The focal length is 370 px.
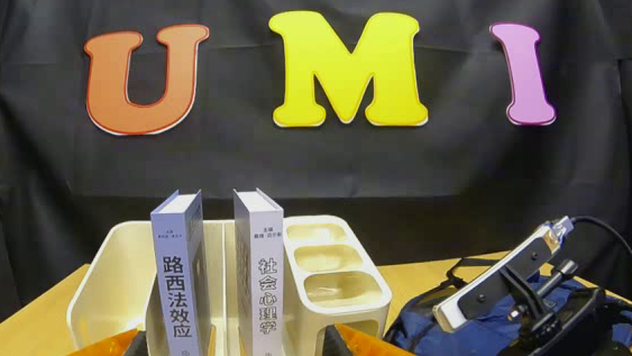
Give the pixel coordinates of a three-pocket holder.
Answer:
(338,268)

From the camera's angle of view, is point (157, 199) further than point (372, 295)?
Yes

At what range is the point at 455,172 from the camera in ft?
2.55

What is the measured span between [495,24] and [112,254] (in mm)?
980

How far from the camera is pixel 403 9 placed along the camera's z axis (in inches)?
29.00

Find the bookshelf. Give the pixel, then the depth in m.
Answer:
(112, 281), 0.382 m

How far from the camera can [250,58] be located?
2.373 ft

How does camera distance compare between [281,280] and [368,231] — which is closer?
[281,280]

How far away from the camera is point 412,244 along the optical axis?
79.1 centimetres

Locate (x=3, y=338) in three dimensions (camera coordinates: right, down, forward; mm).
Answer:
(-416, 263, 301)

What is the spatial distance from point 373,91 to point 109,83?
58.2 centimetres

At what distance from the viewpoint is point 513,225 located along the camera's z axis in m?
0.81

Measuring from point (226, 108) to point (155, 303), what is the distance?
20.10 inches

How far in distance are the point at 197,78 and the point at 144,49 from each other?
0.491 ft

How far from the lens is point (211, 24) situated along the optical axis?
2.309 feet

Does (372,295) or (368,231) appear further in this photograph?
(368,231)

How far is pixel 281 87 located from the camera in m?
0.74

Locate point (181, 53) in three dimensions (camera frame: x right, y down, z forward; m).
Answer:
(-0.281, -0.314, 0.692)

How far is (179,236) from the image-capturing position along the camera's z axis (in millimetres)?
297
